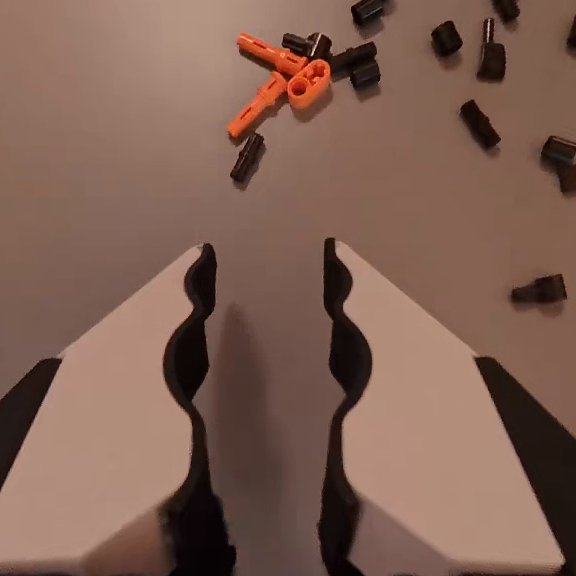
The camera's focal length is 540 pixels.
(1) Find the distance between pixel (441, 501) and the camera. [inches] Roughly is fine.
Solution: 3
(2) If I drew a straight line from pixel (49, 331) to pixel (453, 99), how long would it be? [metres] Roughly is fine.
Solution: 0.15
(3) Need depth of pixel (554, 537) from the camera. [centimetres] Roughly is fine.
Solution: 7
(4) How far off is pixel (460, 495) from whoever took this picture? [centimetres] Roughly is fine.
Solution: 7
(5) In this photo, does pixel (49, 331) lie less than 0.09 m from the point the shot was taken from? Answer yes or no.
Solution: No
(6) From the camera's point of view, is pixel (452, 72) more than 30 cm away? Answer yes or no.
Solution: No
